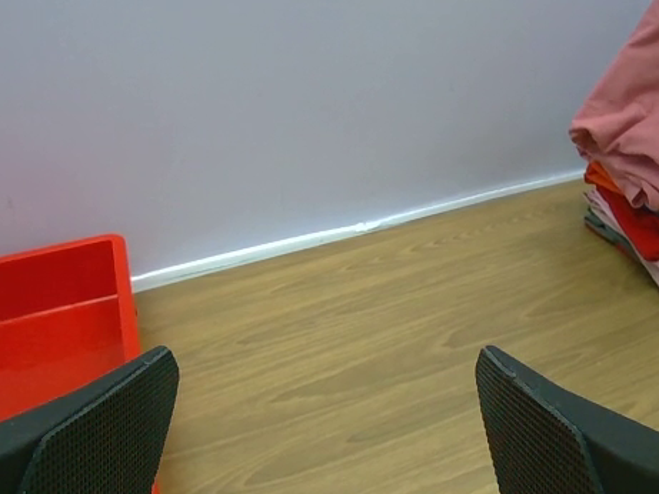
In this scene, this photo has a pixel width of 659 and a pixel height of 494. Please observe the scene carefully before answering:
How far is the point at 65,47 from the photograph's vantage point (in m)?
0.57

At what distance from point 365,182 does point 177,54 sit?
289mm

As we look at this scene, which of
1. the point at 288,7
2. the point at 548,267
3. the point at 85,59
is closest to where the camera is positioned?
the point at 85,59

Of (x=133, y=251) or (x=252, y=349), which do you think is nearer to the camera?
(x=252, y=349)

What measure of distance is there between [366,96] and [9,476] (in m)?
0.67

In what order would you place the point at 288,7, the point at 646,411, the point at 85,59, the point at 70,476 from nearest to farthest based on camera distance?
the point at 70,476
the point at 646,411
the point at 85,59
the point at 288,7

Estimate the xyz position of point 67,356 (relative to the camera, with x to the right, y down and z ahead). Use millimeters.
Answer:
(-277, 116, 591)

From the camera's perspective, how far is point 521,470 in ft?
0.36

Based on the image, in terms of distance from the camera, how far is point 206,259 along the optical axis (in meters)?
0.74

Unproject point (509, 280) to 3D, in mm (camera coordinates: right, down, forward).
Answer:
(218, 41, 670)

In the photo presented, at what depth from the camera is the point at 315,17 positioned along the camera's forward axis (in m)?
0.64

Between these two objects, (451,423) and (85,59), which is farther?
(85,59)

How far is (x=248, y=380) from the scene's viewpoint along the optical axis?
55.4 cm

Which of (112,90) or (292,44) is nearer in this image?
(112,90)

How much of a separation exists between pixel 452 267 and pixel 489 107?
245 millimetres

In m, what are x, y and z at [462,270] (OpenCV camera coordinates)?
(0.165, 0.030, 0.691)

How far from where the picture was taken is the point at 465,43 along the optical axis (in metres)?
0.72

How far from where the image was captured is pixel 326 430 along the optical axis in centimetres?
49.8

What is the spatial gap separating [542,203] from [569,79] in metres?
0.18

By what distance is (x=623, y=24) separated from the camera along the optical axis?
79.4 centimetres

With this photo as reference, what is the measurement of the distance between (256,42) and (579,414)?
1.983 ft

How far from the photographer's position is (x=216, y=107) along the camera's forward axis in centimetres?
64.9

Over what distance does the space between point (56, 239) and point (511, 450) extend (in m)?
0.65
